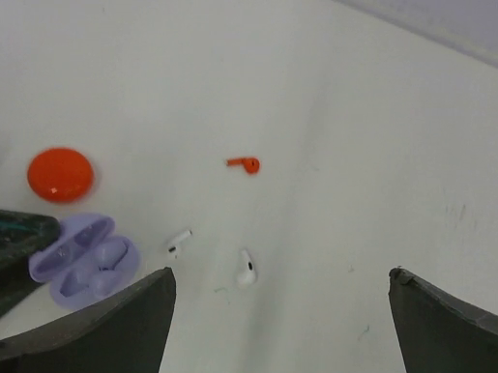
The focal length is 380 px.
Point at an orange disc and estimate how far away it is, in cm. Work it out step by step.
Pixel: (59, 174)
Edges: (60, 148), (60, 201)
Apparent size = 201 − 148 = 53 px
Actual size ≈ 4.5 cm
Distance = focal length × actual size / apparent size = 380 × 4.5 / 53 = 32.3 cm
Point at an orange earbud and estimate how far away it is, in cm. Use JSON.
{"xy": [250, 163], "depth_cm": 36.0}
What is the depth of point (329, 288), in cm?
35.0
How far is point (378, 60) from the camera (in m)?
0.456
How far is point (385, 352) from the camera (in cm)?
34.3
